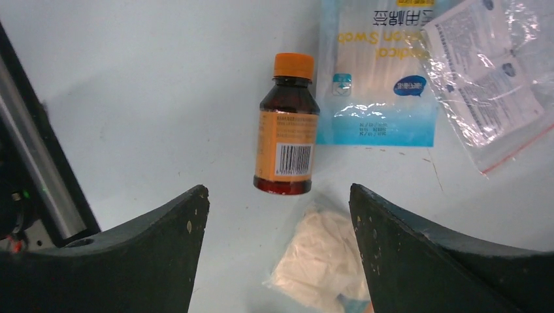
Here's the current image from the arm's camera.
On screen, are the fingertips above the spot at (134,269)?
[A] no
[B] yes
B
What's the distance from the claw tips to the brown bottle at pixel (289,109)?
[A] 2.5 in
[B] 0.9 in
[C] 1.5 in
A
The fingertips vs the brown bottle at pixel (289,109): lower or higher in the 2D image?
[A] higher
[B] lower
B
